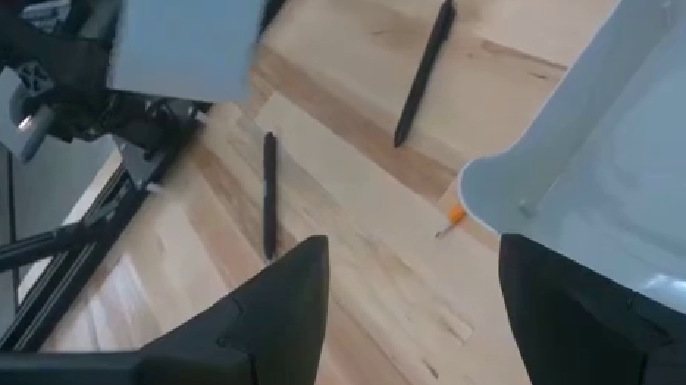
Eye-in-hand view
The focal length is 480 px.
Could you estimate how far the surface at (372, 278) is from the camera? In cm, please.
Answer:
35.2 cm
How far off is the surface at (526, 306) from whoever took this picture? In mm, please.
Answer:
90 mm
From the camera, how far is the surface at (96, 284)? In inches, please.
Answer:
24.6 in
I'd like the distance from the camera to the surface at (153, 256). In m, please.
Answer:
0.562 m
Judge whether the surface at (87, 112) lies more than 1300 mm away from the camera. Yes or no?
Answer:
No
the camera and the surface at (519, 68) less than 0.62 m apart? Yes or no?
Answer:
Yes
